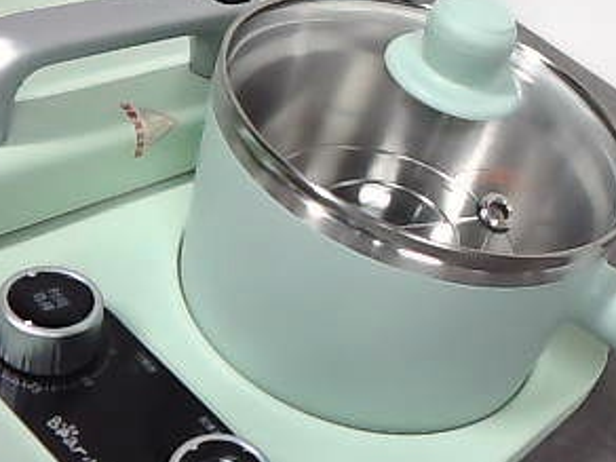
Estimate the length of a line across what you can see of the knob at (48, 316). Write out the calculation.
Real size ~ 3.8 cm
Endpoints: (48, 266), (48, 376)
Apparent size = 376 - 266 = 110 px
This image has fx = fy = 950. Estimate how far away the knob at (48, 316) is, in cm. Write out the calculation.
Depth = focal length * real size / apparent size = 950 * 3.8 / 110 = 32.8 cm
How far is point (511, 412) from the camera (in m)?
0.378
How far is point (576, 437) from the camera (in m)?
0.460
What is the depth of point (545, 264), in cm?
30.5
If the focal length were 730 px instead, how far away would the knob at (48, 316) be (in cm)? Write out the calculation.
Depth = focal length * real size / apparent size = 730 * 3.8 / 110 = 25.2 cm
